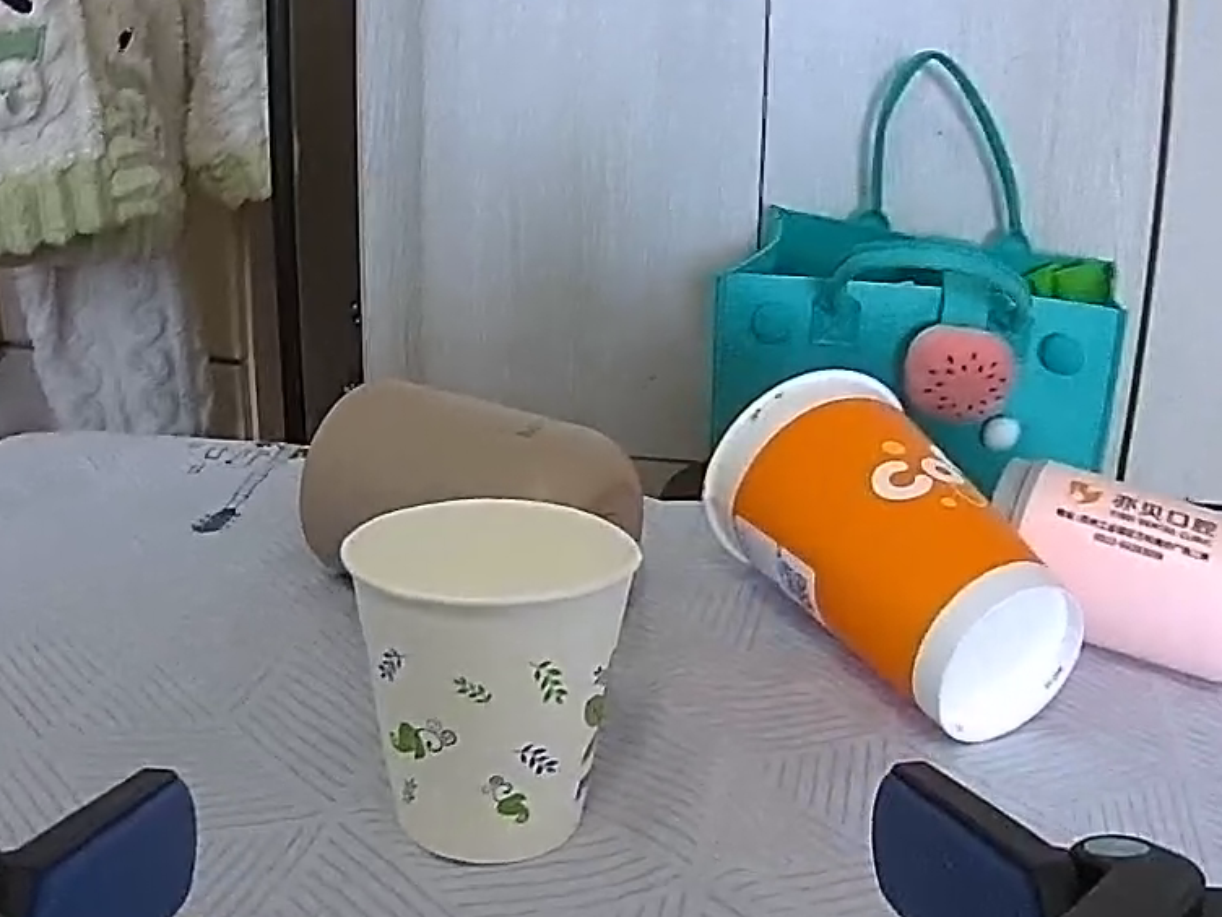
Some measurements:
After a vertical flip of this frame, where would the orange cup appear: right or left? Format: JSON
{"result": "right"}
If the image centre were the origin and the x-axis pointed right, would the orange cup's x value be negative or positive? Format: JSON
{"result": "positive"}
